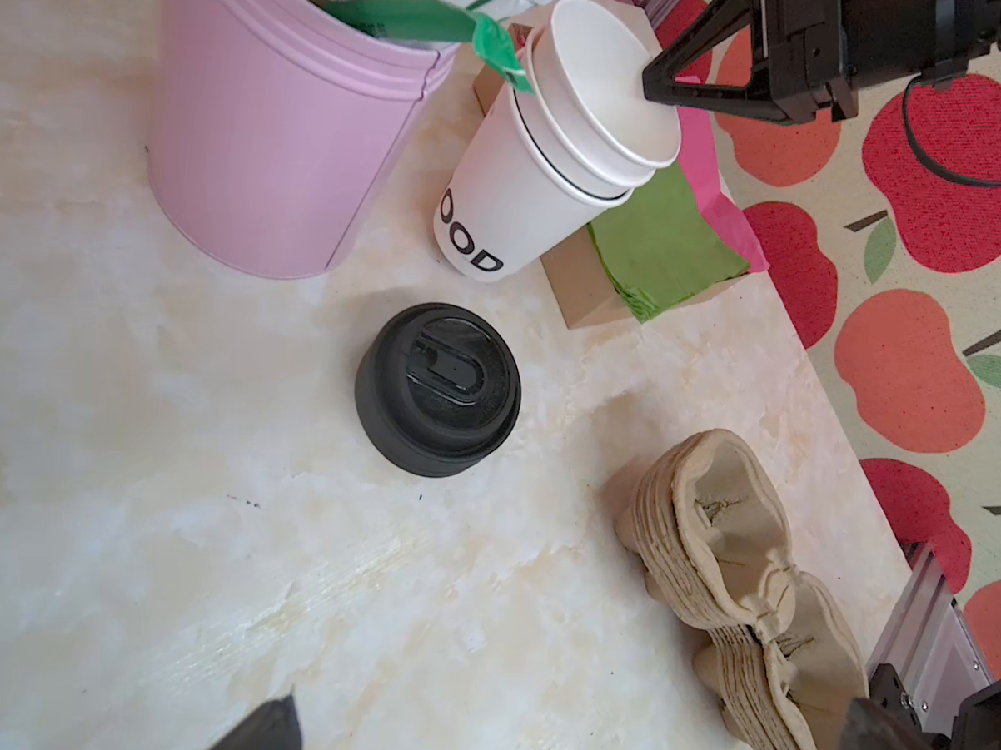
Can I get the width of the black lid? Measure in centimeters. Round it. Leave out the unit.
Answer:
9
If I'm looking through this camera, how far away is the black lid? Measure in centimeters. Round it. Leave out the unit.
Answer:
30
